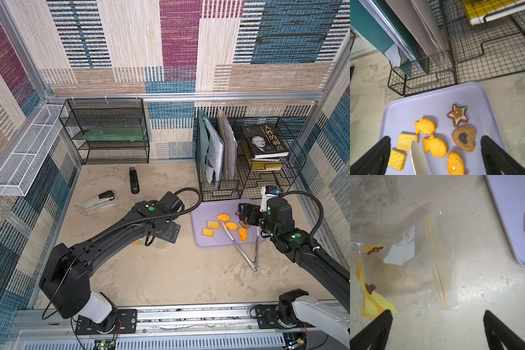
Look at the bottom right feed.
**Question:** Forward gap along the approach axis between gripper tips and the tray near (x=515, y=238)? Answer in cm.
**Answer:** 11cm

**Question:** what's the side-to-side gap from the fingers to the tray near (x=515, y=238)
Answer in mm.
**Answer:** 140mm right

